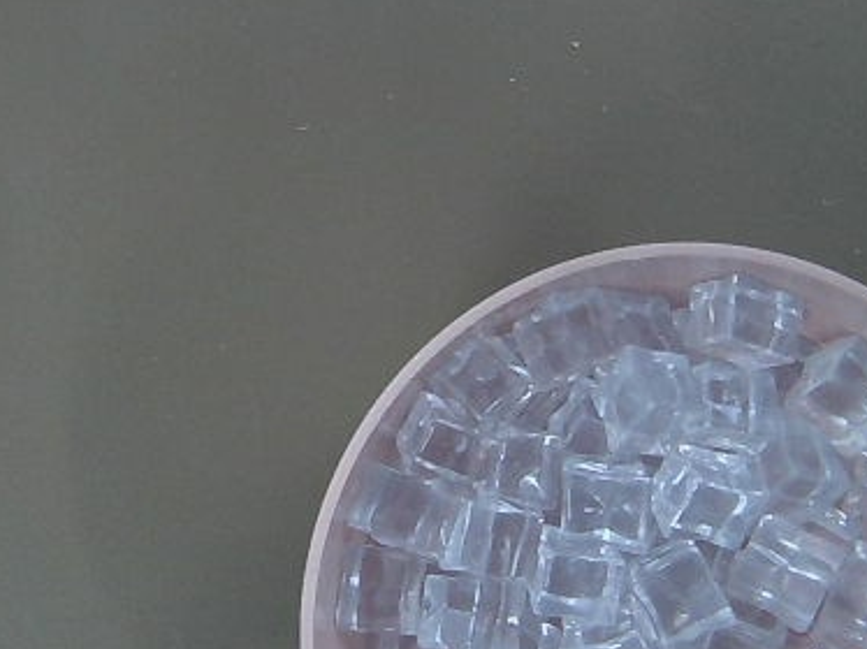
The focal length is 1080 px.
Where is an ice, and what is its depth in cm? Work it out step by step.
Position in the image: (742, 323)
Endpoints: (690, 309), (802, 331)
Apparent size = sqrt((802 - 690)^2 + (331 - 309)^2) = 114 px
True size ≈ 3.0 cm
Depth = focal length * true size / apparent size = 1080 * 3.0 / 114 = 28.4 cm
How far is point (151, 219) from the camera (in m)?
0.373
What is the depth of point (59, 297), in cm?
37.2
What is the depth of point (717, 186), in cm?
37.4
